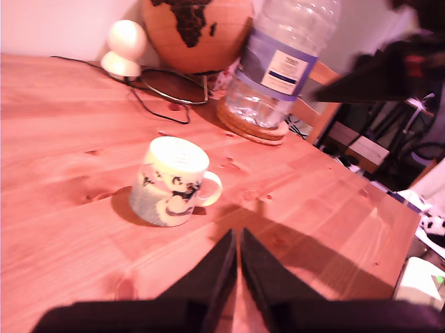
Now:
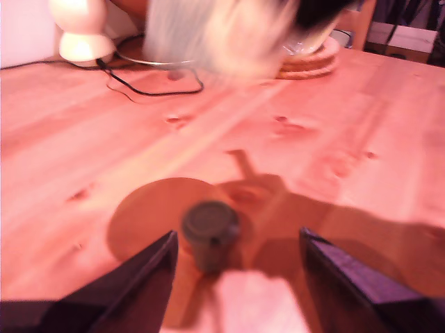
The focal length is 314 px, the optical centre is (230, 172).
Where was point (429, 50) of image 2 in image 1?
[378, 163]
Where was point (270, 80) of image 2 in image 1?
[234, 134]
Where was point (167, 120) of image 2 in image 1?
[158, 132]
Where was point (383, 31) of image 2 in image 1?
[349, 136]
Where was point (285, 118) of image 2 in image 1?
[231, 159]
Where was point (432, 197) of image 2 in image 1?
[288, 227]
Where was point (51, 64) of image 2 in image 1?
[92, 67]
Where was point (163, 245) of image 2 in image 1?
on the gripper
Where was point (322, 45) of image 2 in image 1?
[278, 126]
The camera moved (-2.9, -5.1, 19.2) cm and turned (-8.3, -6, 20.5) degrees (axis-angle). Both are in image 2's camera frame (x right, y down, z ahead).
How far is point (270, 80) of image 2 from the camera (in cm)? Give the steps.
Match in image 1: (234, 134)
Lens distortion: small
With the camera's turn undone = (234, 134) rotated by (8.3, 6, -20.5) degrees = (245, 82)
Shift in x = 245 − 270 = -25 px
Pixels from centre = 245 − 230 = 15 px
Depth = (focal length × move right − pixels from centre × move ahead) / shift = (314 × (-2.9) − 15 × 19.2) / (-25) = (-910.6 − 288) / (-25) = -1198.6 / (-25) = 47.9 cm
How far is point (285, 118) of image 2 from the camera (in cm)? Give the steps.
Match in image 1: (231, 159)
Lens distortion: small
With the camera's turn undone = (231, 159) rotated by (8.3, 6, -20.5) degrees = (251, 108)
Shift in x = 251 − 285 = -34 px
Pixels from centre = 251 − 230 = 21 px
Depth = (focal length × move right − pixels from centre × move ahead) / shift = (314 × (-2.9) − 21 × 19.2) / (-34) = (-910.6 − 403.2) / (-34) = -1313.8 / (-34) = 38.6 cm
